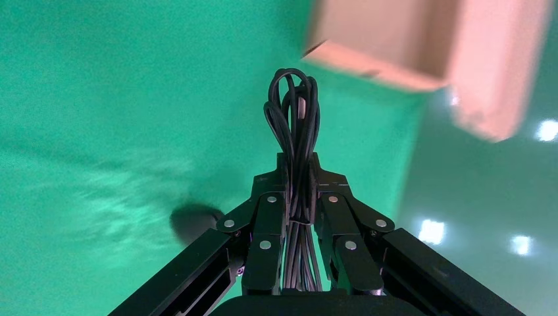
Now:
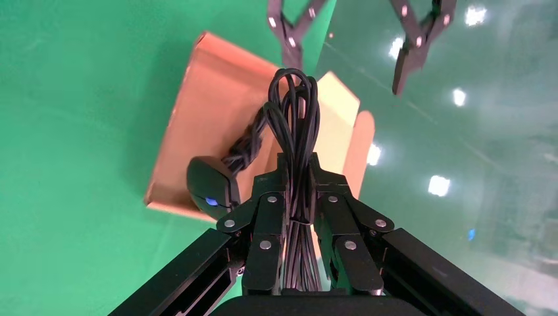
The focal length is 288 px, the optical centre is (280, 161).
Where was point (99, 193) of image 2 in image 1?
[265, 45]
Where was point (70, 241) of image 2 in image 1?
[244, 98]
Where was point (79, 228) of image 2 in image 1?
[250, 84]
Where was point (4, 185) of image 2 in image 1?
[182, 32]
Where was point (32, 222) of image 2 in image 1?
[210, 75]
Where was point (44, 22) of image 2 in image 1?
out of view
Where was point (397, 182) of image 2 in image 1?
out of view
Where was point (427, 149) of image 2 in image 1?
out of view
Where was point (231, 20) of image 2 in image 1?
out of view
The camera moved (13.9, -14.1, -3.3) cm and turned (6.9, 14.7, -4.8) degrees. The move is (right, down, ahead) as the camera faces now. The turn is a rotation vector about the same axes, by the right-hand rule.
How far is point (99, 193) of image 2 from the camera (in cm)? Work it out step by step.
In image 1: (265, 45)
Lens distortion: small
Without the rotation = (265, 45) rotated by (-6.9, -14.7, 4.8) degrees = (199, 76)
Shift in y = 76 − 193 = -117 px
Pixels from centre = 76 − 161 = -85 px
Depth = (focal length × move down − pixels from centre × move ahead) / shift = (288 × (-14.1) − (-85) × (-3.3)) / (-117) = (-4060.8 − 280.5) / (-117) = -4341.3 / (-117) = 37.1 cm
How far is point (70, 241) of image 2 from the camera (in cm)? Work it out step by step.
In image 1: (244, 98)
Lens distortion: small
Without the rotation = (244, 98) rotated by (-6.9, -14.7, 4.8) degrees = (171, 125)
Shift in y = 125 − 241 = -116 px
Pixels from centre = 125 − 161 = -36 px
Depth = (focal length × move down − pixels from centre × move ahead) / shift = (288 × (-14.1) − (-36) × (-3.3)) / (-116) = (-4060.8 − 118.8) / (-116) = -4179.6 / (-116) = 36.0 cm
